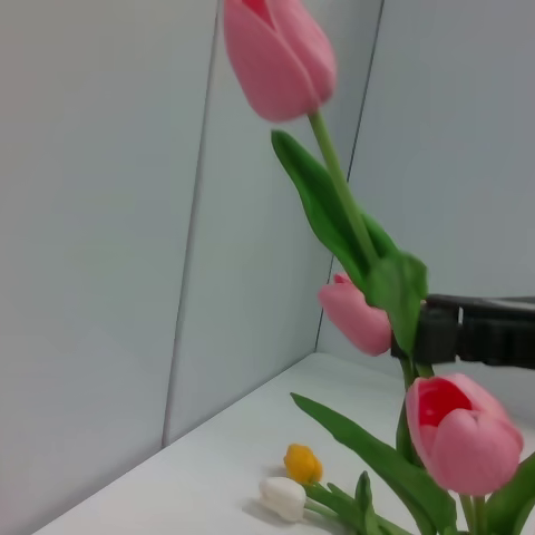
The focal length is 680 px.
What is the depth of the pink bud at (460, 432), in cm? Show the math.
Physical span ≈ 4.1 cm
Opposite edges: (425, 379), (498, 487)
Span in pixels = √((498 - 425)² + (487 - 379)²) = 130 px
Distance from the camera = focal length · physical span / span in pixels = 680 · 4.1 / 130 = 21.4 cm
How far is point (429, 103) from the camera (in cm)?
97.1
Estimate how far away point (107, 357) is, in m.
0.630
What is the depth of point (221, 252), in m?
0.767
